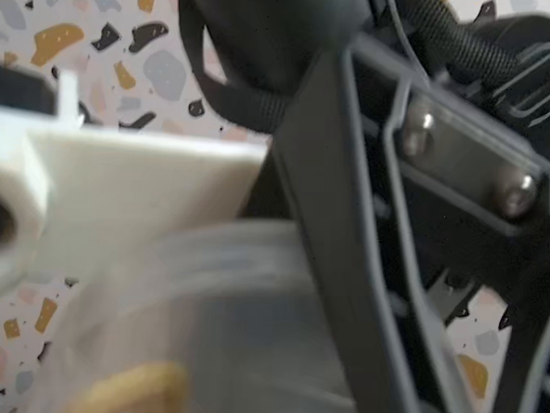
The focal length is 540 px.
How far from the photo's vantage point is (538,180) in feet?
0.336

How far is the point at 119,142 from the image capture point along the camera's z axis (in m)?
0.124

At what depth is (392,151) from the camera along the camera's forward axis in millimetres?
90

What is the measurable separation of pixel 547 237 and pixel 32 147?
10.4 centimetres

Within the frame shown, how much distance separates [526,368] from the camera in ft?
0.257

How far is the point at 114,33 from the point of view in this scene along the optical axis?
2.354 feet

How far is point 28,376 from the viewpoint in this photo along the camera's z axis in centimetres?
75.5

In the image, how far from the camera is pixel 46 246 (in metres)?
0.128

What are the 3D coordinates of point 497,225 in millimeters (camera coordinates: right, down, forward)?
(42, 4, 102)

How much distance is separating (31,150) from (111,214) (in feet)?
0.068

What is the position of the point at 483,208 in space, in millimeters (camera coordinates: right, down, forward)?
(39, 1, 102)

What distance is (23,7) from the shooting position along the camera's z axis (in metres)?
0.733

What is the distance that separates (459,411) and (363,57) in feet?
0.189

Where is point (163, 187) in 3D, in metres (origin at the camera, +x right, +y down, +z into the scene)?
(-0.026, -0.003, 0.129)

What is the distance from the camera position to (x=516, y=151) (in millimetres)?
103
